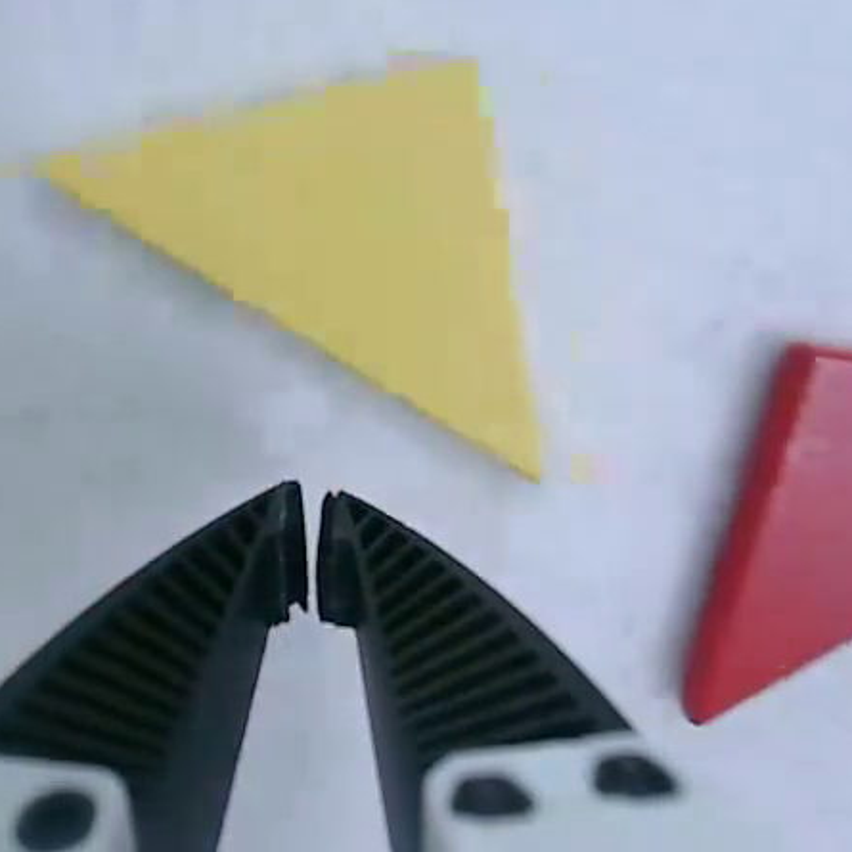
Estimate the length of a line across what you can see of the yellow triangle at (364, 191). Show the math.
Real size: about 4.9 cm
Endpoints: (281, 329), (443, 62)
Size in pixels = sqrt((443 - 281)^2 + (329 - 62)^2) = 312 px
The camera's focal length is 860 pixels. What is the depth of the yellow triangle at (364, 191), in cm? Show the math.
Distance = focal length * real size / size in pixels = 860 * 4.9 / 312 = 13.5 cm
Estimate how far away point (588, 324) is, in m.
0.143
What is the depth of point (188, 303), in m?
0.143
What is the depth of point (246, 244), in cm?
14.1
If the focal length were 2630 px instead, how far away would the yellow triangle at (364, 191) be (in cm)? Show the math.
Distance = focal length * real size / size in pixels = 2630 * 4.9 / 312 = 41.3 cm
